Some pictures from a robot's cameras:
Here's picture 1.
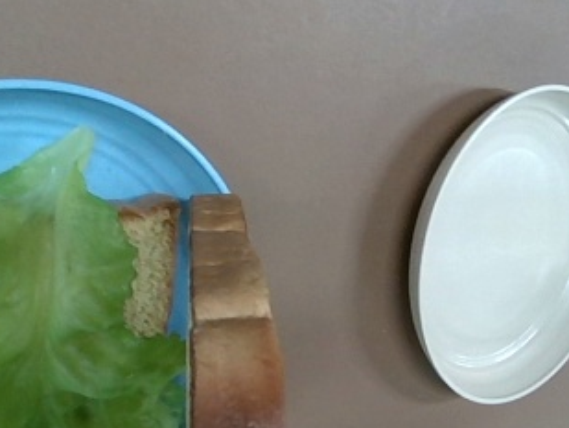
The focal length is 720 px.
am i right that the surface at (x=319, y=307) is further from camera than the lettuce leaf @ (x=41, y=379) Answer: yep
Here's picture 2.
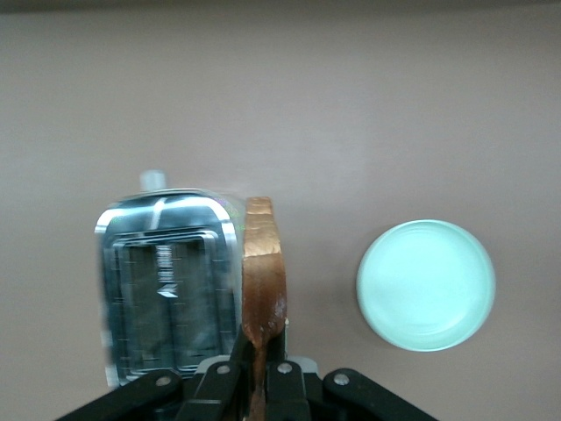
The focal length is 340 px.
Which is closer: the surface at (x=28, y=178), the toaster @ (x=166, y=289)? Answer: the toaster @ (x=166, y=289)
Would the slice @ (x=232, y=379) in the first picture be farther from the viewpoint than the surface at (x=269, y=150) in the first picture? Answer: nope
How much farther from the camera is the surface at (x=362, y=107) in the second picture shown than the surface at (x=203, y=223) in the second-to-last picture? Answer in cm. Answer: 34.5 centimeters
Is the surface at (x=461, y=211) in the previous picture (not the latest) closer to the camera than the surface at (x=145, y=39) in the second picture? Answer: yep
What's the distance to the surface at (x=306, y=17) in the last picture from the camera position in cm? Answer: 53.4 centimeters
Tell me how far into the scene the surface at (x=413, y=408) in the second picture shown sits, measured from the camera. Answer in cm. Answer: 9.6 centimeters
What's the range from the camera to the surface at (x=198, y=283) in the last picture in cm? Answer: 39.9 centimeters
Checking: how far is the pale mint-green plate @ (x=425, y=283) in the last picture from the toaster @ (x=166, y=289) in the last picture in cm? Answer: 38.0 centimeters
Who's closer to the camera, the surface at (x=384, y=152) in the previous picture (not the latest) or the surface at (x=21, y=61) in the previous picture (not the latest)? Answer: the surface at (x=21, y=61) in the previous picture (not the latest)
